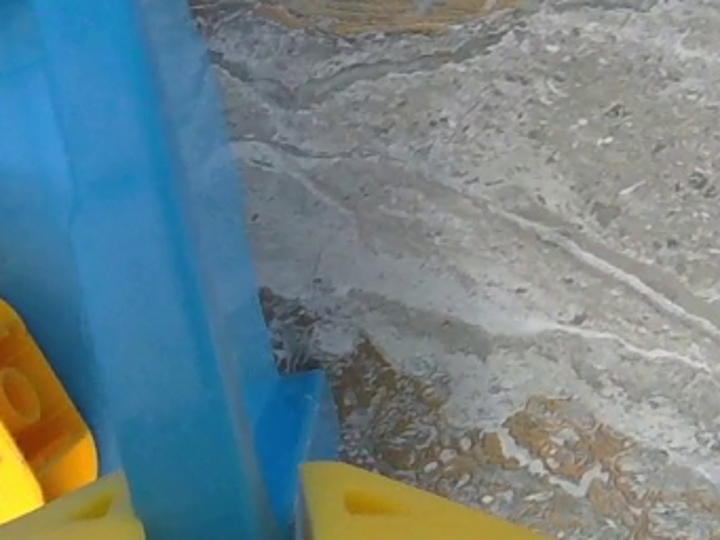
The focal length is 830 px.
Is point (144,32) more in the foreground than point (374,216)?
A: Yes
B: No
A: Yes
What's the depth to point (505,45)?
A: 17.9cm
B: 12.1cm
A: 17.9cm
How far apart are point (144,32) and point (474,283) in real space, point to point?
A: 36.4cm
B: 20.9cm
C: 12.0cm
C: 12.0cm
distance from point (505,45) to point (619,36)?
2.3cm
Along the viewing direction, how far away is point (516,340)?
A: 5.5cm
B: 3.0cm
C: 10.1cm
D: 18.5cm
D: 18.5cm
Say the depth of point (474,283).
A: 18.4cm
B: 9.4cm
C: 70.1cm
D: 35.9cm
A: 18.4cm
Find the depth of point (619,36).
A: 9.3cm
B: 17.9cm
B: 17.9cm
How far is point (680,296) from me, looking through this camera?
A: 9.1cm
B: 74.4cm
C: 37.0cm
D: 18.4cm
D: 18.4cm
